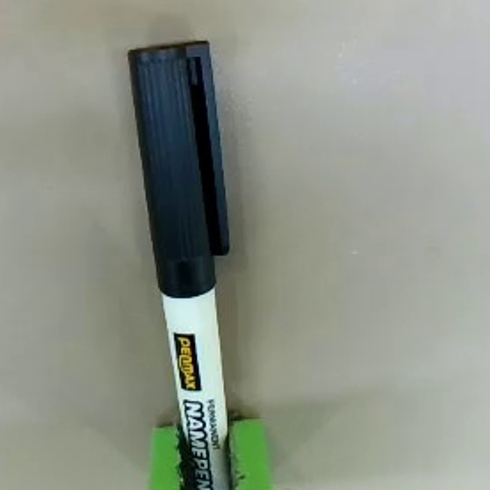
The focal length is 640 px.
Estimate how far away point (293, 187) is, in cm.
13.3
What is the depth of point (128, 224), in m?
0.137
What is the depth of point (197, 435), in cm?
14.3
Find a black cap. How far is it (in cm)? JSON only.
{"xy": [173, 77], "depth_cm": 11.1}
